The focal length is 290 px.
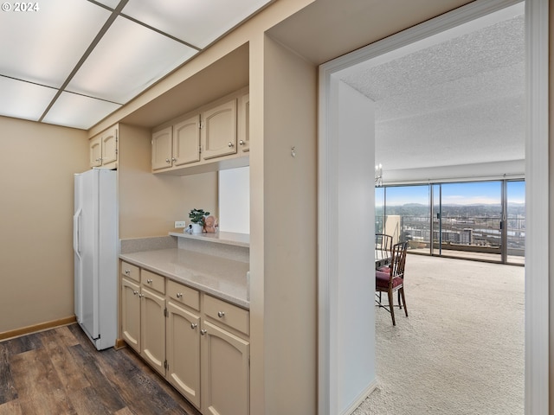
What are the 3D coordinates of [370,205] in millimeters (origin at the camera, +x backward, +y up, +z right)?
(-2191, 17, 718)

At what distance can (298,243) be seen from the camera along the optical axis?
61.6 inches

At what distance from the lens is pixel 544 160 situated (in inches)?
39.0

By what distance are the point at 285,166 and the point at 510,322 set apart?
3.74m

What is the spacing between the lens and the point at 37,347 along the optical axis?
8.98 ft

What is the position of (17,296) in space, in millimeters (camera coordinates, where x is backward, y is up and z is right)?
(-2979, -931, -2694)

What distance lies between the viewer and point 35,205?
308 cm

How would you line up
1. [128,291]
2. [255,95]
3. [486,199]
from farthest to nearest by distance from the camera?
[486,199] → [128,291] → [255,95]

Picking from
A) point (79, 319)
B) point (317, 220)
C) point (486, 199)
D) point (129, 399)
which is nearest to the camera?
point (317, 220)

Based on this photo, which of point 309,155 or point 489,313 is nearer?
point 309,155

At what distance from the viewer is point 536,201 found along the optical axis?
101 centimetres

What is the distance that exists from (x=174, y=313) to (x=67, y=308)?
2149mm

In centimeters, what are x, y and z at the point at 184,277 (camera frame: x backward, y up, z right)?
(-189, -46, -61)

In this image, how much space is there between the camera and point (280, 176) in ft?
4.78

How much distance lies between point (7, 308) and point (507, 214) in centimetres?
924

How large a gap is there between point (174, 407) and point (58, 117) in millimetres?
2889

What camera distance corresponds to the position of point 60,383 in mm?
2193

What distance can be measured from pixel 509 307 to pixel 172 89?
4.93 meters

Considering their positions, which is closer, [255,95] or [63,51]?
[255,95]

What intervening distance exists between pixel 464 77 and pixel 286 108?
147 cm

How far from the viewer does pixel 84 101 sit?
248cm

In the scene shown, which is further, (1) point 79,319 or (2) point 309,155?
(1) point 79,319

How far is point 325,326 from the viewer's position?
5.42ft
